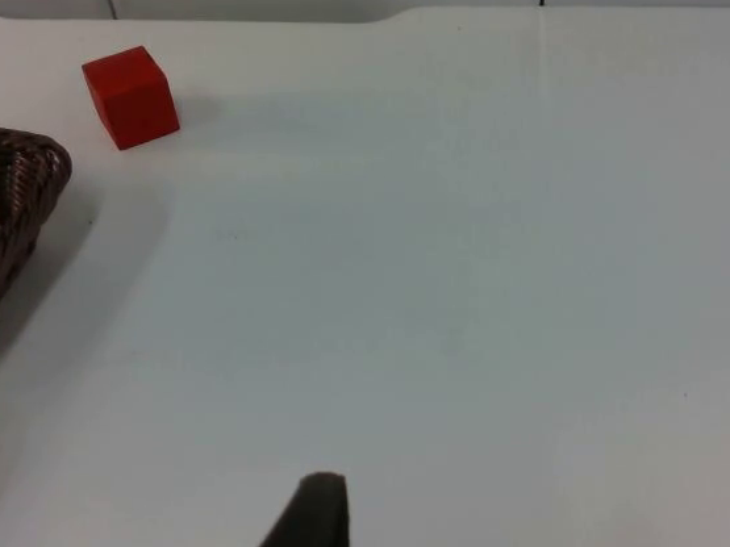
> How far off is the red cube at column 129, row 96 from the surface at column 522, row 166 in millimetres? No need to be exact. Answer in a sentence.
A straight line from the surface at column 522, row 166 to the red cube at column 129, row 96 would be 288 millimeters long.
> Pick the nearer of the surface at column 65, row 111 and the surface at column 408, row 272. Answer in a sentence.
When the surface at column 65, row 111 and the surface at column 408, row 272 are compared by distance to the camera, the closer is the surface at column 408, row 272.
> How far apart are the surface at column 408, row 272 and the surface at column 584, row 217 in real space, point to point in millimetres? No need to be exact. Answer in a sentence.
Going straight from the surface at column 408, row 272 to the surface at column 584, row 217 covers 130 millimeters.
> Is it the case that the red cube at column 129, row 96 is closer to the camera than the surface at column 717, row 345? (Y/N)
N
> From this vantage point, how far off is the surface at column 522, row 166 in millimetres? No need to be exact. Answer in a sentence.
The surface at column 522, row 166 sits 587 millimeters from the camera.
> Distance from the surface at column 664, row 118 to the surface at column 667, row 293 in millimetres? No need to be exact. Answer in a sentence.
The distance of the surface at column 667, row 293 from the surface at column 664, row 118 is about 181 millimeters.
